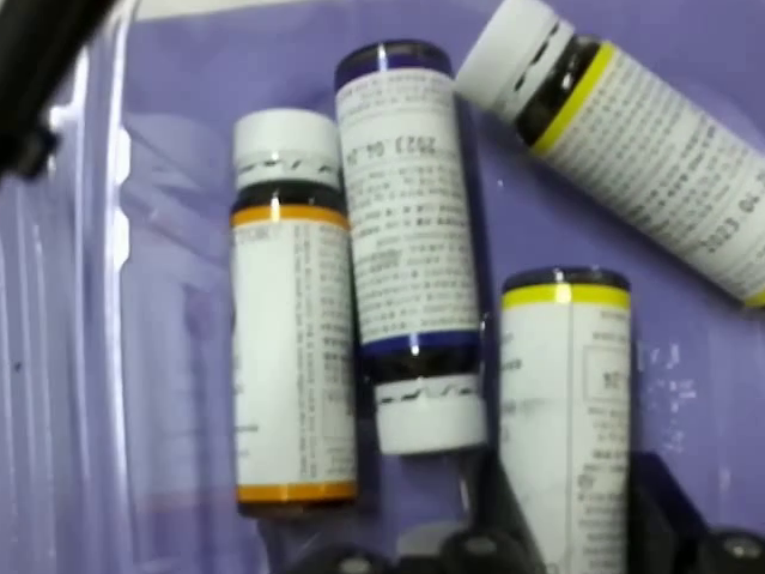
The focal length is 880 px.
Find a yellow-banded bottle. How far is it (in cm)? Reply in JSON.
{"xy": [565, 418], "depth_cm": 15.7}
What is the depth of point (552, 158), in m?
0.169
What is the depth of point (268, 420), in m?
0.173
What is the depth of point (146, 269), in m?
0.195
